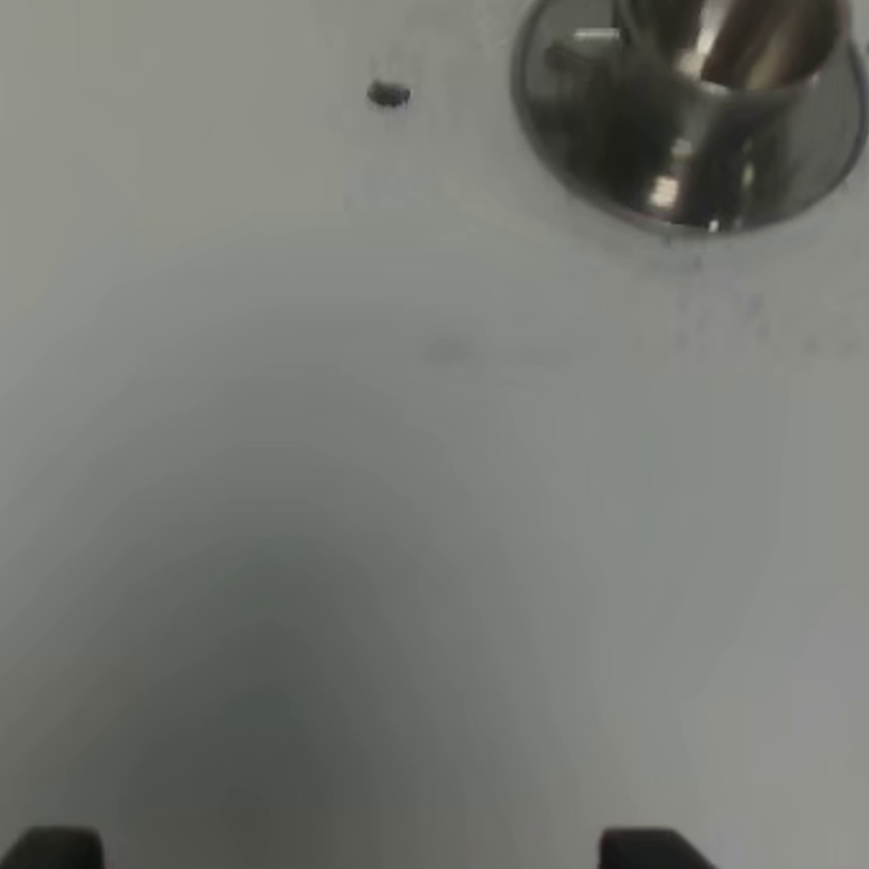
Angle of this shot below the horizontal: 63°
